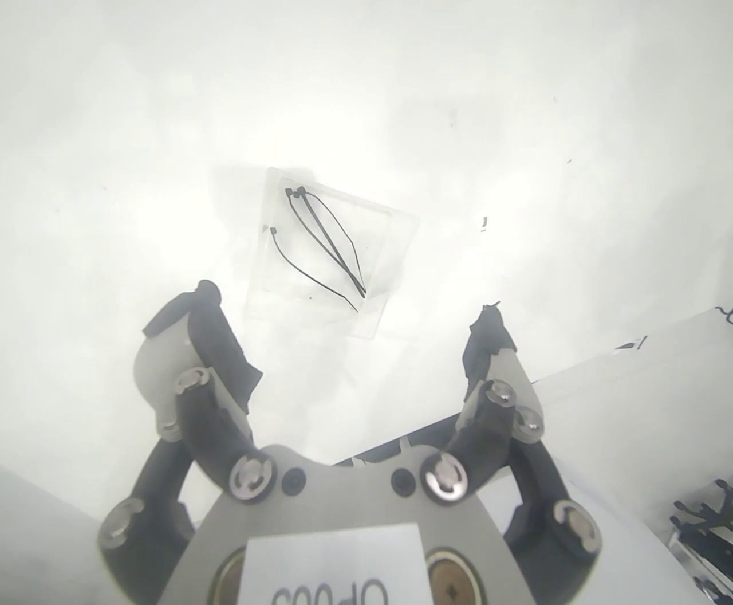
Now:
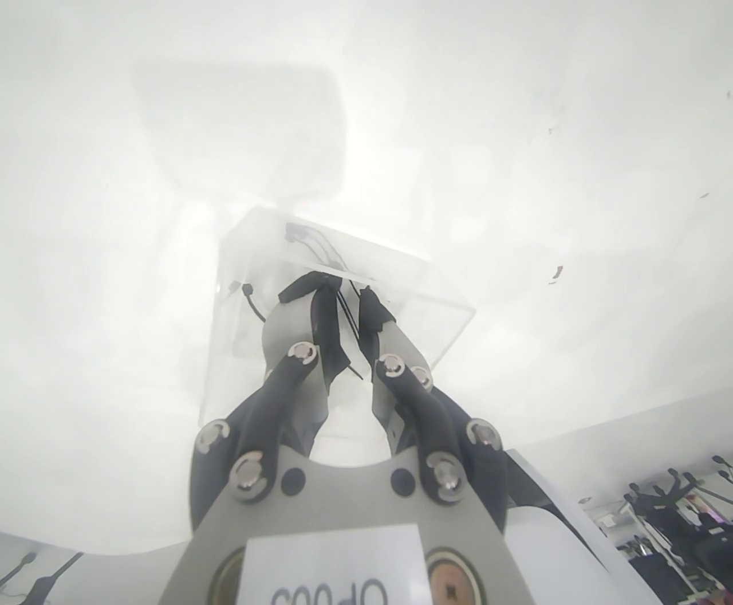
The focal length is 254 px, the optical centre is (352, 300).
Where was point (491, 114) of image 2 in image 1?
[413, 118]
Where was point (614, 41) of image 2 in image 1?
[475, 74]
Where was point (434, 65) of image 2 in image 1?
[375, 93]
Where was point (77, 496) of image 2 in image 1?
[122, 449]
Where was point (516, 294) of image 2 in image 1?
[459, 240]
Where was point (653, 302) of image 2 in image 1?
[566, 245]
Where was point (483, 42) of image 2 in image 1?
[400, 80]
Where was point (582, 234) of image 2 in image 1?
[493, 192]
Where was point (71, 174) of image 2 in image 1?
[169, 165]
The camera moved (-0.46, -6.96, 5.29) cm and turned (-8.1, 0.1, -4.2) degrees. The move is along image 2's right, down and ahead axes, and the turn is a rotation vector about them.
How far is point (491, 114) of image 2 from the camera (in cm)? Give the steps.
In image 1: (413, 118)
Lens distortion: small
With the camera's turn undone = (413, 118) rotated by (8.1, -0.1, 4.2) degrees = (436, 63)
Shift in x = 436 − 491 = -55 px
Pixels from centre = 436 − 352 = 84 px
Depth = (focal length × move right − pixels from centre × move ahead) ÷ shift = (254 × (-0.46) − 84 × 5.29) ÷ (-55) = (-116.84 − 444.36) ÷ (-55) = -561.2 ÷ (-55) = 10.2 cm
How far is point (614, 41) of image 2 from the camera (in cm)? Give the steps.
In image 1: (475, 74)
Lens distortion: small
With the camera's turn undone = (475, 74) rotated by (8.1, -0.1, 4.2) degrees = (513, 12)
Shift in x = 513 − 614 = -101 px
Pixels from centre = 513 − 352 = 161 px
Depth = (focal length × move right − pixels from centre × move ahead) ÷ shift = (254 × (-0.46) − 161 × 5.29) ÷ (-101) = (-116.84 − 851.69) ÷ (-101) = -968.53 ÷ (-101) = 9.6 cm
